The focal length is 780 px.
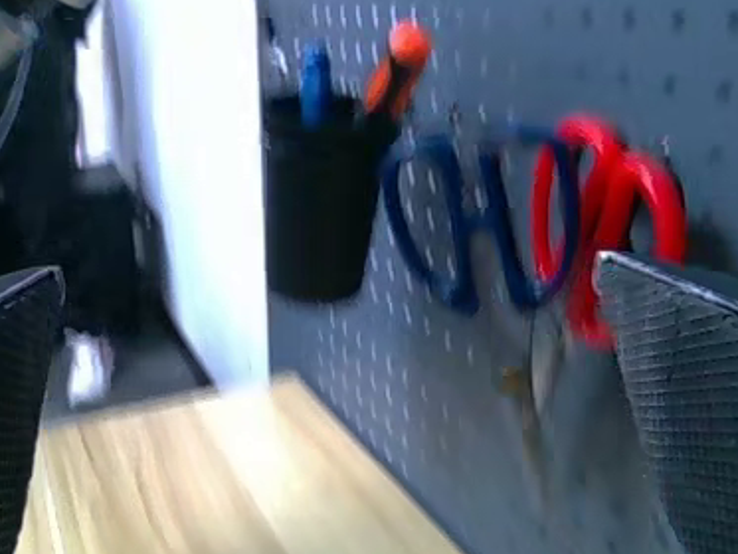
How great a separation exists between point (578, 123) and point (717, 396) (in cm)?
24.6

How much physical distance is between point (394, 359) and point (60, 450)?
0.919ft

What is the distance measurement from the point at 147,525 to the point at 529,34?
0.396 meters

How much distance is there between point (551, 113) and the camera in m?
0.369

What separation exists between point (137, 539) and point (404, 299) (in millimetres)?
242

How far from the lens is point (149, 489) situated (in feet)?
1.842

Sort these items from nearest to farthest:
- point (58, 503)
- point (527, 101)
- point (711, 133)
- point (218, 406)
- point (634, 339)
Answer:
point (634, 339), point (711, 133), point (527, 101), point (58, 503), point (218, 406)

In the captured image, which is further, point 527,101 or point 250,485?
point 250,485

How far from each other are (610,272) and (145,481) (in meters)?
0.527

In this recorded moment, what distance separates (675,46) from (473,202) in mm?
146

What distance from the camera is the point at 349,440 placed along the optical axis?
625mm

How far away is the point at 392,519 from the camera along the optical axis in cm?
53.4

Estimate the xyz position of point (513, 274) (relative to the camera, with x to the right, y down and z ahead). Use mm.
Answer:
(66, -2, 376)

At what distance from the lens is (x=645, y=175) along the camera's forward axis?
28.4 centimetres

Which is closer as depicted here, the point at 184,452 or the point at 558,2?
the point at 558,2

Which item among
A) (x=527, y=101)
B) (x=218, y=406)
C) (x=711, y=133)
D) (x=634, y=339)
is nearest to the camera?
(x=634, y=339)

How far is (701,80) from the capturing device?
300mm

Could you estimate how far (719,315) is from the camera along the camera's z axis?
85 millimetres

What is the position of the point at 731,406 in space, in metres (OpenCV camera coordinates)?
(0.036, 0.013, 0.083)

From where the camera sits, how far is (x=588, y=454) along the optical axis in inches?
15.88

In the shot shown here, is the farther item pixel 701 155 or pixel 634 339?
pixel 701 155

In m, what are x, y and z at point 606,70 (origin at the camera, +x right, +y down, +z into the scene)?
(0.099, -0.087, 0.337)

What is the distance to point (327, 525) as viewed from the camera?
53.0cm
